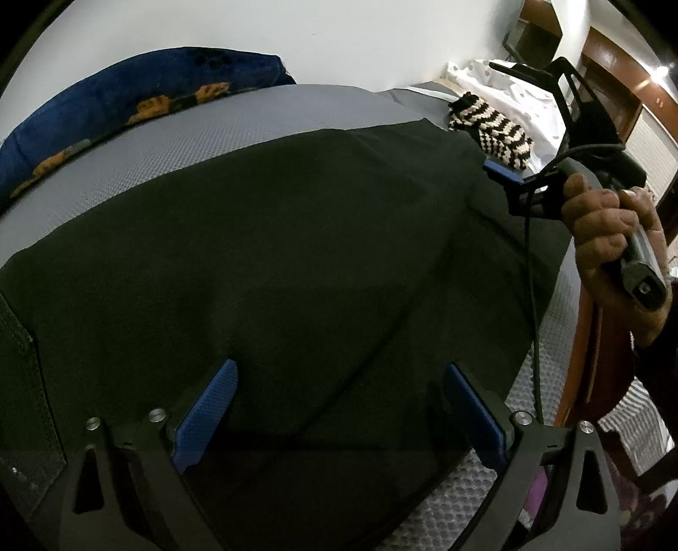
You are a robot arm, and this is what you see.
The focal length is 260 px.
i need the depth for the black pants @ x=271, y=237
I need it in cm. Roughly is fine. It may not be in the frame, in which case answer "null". About 16 cm.
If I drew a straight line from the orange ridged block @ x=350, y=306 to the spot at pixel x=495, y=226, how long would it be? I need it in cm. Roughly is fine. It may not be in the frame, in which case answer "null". null
